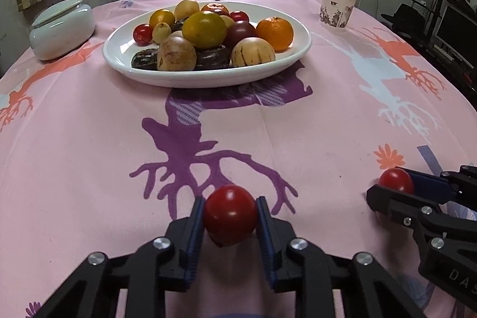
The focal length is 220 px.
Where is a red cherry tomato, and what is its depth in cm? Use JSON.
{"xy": [229, 214], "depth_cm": 10.2}
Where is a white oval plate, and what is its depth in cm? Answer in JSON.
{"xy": [115, 60], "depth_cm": 18.8}
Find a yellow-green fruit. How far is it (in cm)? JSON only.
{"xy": [204, 29], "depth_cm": 17.9}
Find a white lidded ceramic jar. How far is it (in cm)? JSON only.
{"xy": [61, 28], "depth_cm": 24.5}
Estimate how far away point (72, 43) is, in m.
0.275
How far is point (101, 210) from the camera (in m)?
0.123
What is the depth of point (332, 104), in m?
0.193
